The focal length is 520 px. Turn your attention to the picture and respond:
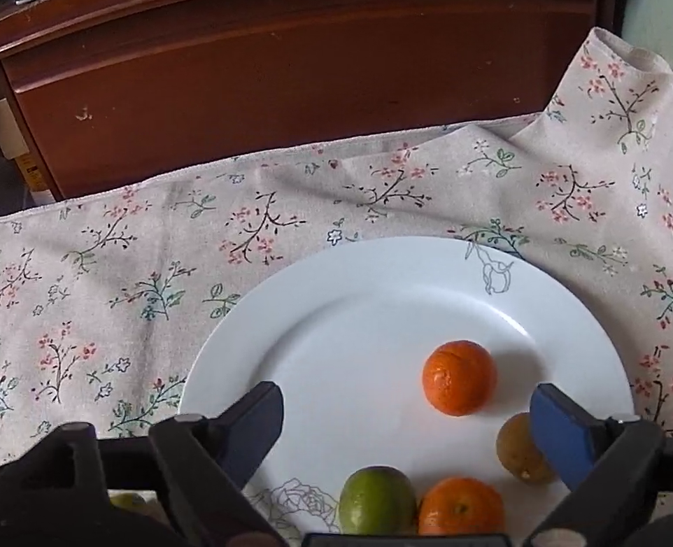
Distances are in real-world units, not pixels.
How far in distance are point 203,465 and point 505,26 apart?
31.5 cm

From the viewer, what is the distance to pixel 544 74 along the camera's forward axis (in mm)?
319

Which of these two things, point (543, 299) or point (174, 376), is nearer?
point (543, 299)

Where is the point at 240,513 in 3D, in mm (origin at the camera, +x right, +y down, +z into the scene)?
(-14, 33, 66)

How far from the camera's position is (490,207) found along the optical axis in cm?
31.0

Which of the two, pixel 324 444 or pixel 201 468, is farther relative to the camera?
pixel 324 444

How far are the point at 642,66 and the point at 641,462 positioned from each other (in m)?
0.259

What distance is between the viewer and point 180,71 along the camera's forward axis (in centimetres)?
32.5

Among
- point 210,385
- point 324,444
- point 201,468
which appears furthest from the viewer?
point 210,385

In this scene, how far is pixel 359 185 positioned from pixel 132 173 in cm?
18.5

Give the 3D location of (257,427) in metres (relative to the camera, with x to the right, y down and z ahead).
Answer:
(-0.019, 0.036, 0.119)

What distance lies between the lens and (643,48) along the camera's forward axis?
0.246 metres

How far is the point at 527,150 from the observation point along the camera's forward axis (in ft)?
1.098

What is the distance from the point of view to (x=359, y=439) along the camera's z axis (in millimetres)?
221

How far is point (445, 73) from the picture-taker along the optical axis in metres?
0.325

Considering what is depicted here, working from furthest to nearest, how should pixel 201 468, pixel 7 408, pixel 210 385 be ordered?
pixel 7 408, pixel 210 385, pixel 201 468

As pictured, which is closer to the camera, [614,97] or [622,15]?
[614,97]

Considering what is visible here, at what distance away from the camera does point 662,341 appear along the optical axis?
0.227m

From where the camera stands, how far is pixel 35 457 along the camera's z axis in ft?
0.245

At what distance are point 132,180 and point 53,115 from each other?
0.086 metres

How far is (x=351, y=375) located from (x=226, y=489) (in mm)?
173

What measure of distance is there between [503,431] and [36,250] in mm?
350

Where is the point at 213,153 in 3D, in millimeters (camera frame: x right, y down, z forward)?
(-94, -89, 377)
